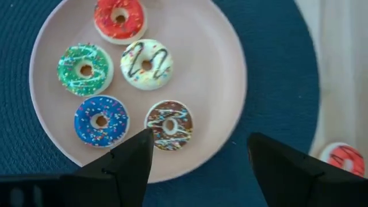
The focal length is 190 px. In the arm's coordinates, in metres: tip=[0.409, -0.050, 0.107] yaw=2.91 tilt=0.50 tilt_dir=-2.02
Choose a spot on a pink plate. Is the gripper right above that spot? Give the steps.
Pink plate: at (221, 68)
Where the gripper would land: (188, 135)
Error right in the picture ≈ 0.035 m
Error up in the picture ≈ 0.068 m
Picture right, in the arm's axes = (cos(yaw), sin(yaw)) = (cos(2.91), sin(2.91)) = (-0.973, 0.230)
Picture up, in the arm's axes = (-sin(yaw), cos(yaw)) = (-0.230, -0.973)
Move = error right × picture right + error up × picture up = 0.035 × (-0.973, 0.230) + 0.068 × (-0.230, -0.973) = (-0.050, -0.058) m
Target = tip + move = (0.409, -0.050) + (-0.050, -0.058) = (0.359, -0.108) m
Distance to move = √((-0.050)² + (-0.058)²) = 0.077 m
Lined up (within 0.02 m)? 0.077 ≥ 0.02, so no
